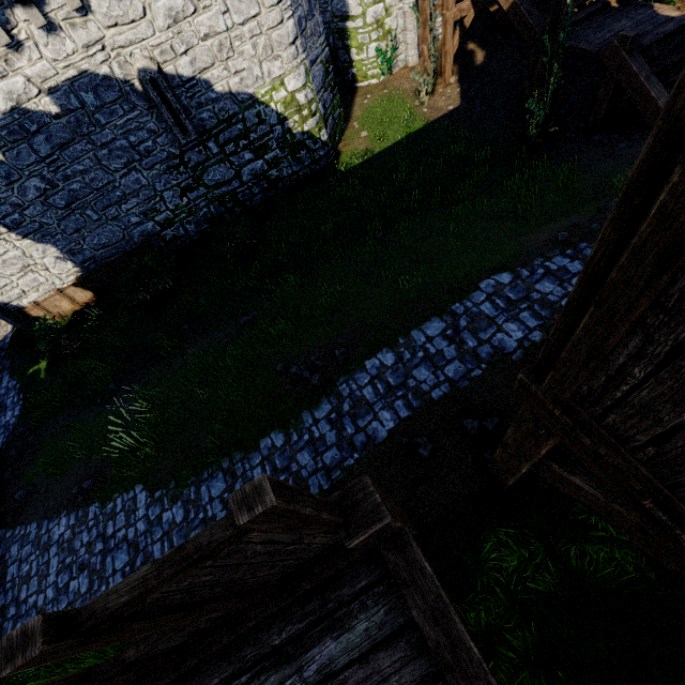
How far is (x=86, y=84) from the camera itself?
394 inches

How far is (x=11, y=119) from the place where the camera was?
980 cm

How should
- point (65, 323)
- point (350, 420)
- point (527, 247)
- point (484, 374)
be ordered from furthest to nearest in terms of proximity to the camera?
point (65, 323), point (527, 247), point (350, 420), point (484, 374)

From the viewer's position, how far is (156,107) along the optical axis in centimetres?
1109

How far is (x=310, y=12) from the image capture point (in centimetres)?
1224

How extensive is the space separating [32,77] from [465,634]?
15067 mm

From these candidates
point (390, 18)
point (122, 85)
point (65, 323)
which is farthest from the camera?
point (390, 18)

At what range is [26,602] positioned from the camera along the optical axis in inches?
321

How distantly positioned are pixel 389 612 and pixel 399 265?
28.1 feet

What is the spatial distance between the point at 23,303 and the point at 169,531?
39.3ft

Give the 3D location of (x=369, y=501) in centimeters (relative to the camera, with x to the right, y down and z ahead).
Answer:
(18, 106, 229)

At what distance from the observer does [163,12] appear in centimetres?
973

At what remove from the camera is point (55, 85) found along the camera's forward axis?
973 cm

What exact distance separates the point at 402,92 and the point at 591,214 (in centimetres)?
1338

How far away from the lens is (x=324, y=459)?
650cm

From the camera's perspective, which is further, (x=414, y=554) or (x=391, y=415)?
(x=391, y=415)

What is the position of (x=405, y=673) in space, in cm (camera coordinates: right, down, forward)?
(48, 256, 265)

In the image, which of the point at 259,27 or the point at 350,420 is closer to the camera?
the point at 350,420

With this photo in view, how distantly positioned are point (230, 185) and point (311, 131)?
13.1 feet

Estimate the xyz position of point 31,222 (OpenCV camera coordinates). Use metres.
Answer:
(-10.62, -4.11, 11.70)

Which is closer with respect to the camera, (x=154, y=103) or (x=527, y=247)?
(x=527, y=247)

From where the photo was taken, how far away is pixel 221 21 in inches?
411

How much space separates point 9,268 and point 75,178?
4.26m
